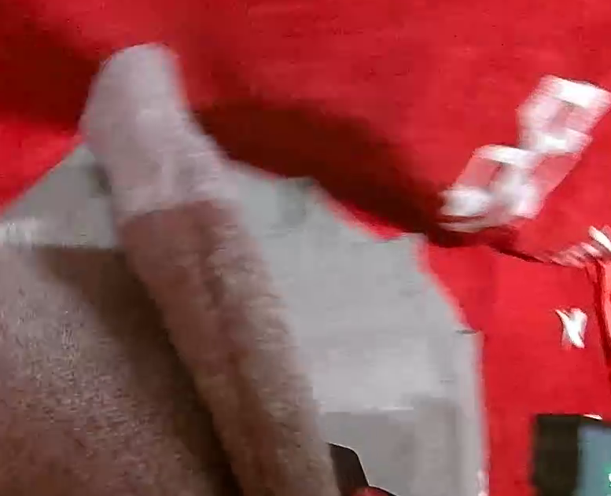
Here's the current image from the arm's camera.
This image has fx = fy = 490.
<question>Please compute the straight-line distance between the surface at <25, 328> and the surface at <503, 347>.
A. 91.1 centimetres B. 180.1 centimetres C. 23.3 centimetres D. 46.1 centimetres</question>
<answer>D. 46.1 centimetres</answer>
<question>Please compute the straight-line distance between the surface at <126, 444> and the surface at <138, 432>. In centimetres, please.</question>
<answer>0.3 centimetres</answer>
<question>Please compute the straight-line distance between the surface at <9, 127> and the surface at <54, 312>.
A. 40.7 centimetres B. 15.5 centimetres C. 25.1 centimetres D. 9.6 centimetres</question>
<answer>B. 15.5 centimetres</answer>
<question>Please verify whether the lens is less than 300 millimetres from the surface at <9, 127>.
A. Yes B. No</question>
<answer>A. Yes</answer>
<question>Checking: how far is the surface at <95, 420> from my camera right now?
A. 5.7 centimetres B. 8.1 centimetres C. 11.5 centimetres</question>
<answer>B. 8.1 centimetres</answer>
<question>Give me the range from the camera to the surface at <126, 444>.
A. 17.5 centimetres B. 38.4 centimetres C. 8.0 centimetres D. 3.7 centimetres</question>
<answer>C. 8.0 centimetres</answer>
